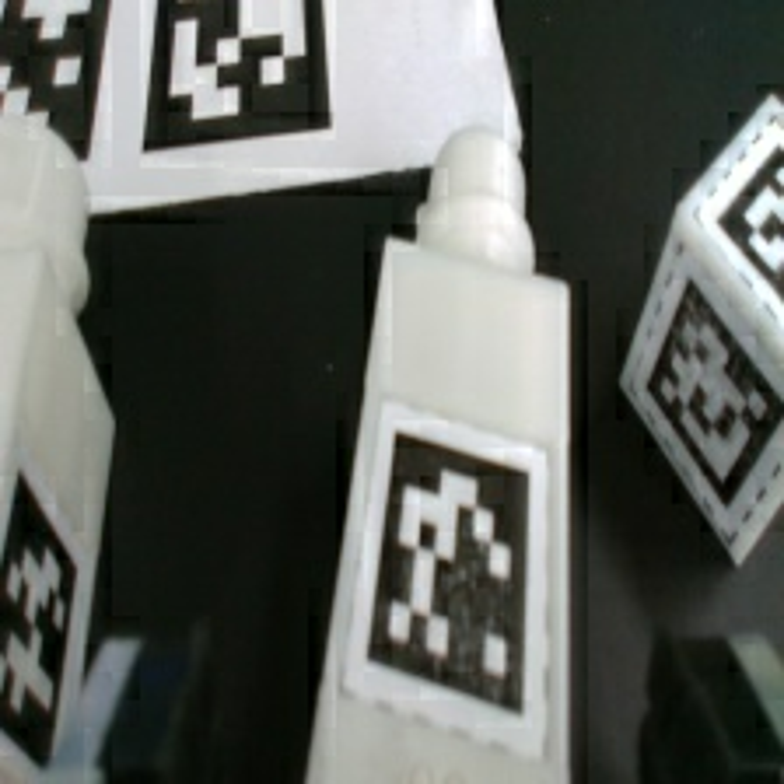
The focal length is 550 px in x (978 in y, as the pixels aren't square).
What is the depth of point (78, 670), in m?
0.097
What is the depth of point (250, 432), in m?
0.115
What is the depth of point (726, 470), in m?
0.104
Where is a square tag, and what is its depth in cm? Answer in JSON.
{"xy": [449, 628], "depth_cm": 7.1}
